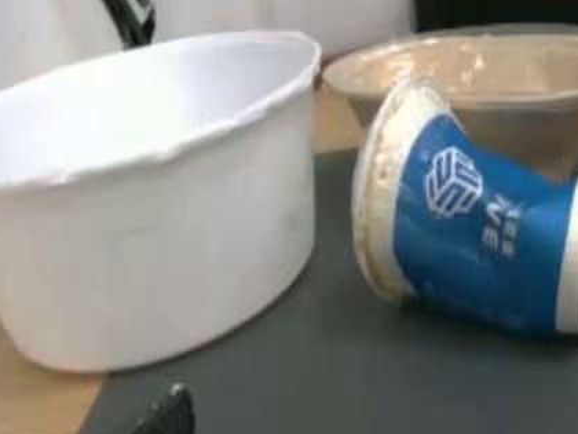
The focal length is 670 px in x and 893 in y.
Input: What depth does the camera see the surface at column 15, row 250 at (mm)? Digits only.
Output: 348
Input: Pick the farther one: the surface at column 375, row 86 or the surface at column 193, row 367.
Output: surface at column 375, row 86
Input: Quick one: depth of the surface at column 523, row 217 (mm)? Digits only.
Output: 280
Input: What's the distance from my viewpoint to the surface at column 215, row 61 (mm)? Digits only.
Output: 520
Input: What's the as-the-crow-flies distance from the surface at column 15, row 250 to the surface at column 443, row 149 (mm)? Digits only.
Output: 207
